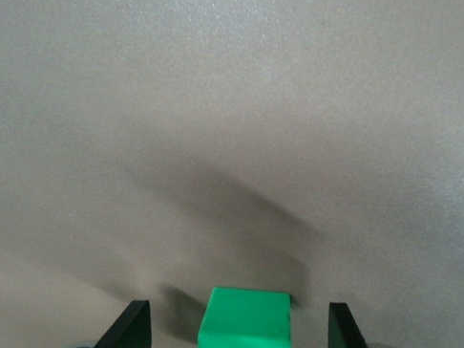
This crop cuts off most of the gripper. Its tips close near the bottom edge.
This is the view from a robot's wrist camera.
[INFO] sideways move to the green cube (centimeters): right by 0.4
[INFO] the green cube z distance from camera (centimeters): 12.7
